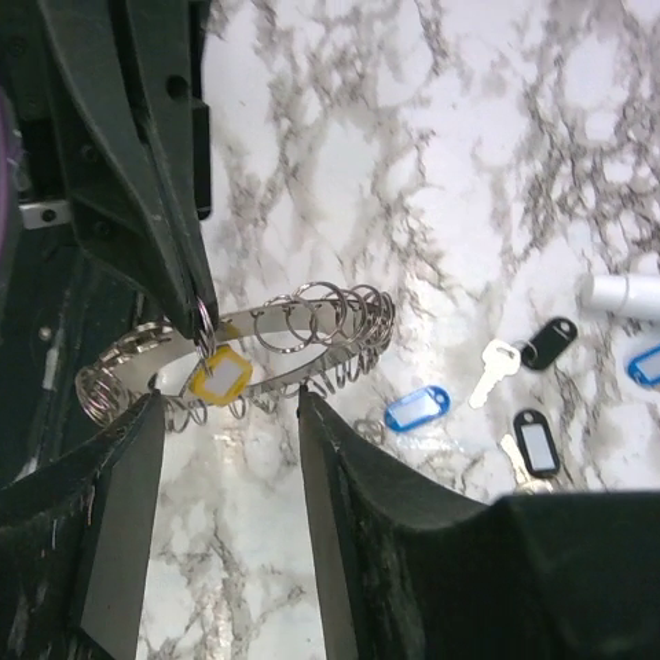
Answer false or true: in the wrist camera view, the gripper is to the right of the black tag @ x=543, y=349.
false
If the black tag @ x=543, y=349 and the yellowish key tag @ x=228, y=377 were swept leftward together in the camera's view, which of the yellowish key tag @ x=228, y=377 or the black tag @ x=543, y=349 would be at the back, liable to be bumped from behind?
the black tag
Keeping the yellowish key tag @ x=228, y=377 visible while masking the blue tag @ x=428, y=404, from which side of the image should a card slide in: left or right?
right
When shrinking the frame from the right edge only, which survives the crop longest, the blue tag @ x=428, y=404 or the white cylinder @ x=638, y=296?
the blue tag
